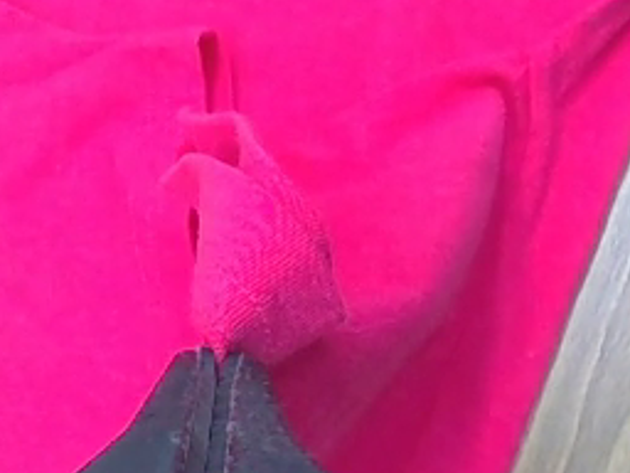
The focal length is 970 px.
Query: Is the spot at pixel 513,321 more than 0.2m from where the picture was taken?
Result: yep
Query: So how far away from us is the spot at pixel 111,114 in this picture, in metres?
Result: 0.333m
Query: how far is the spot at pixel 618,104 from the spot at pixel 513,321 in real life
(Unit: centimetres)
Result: 7.6cm
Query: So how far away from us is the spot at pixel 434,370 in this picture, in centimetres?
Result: 28.6cm
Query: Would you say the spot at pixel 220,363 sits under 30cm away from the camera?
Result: yep
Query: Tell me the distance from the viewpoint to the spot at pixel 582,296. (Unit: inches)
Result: 11.4in
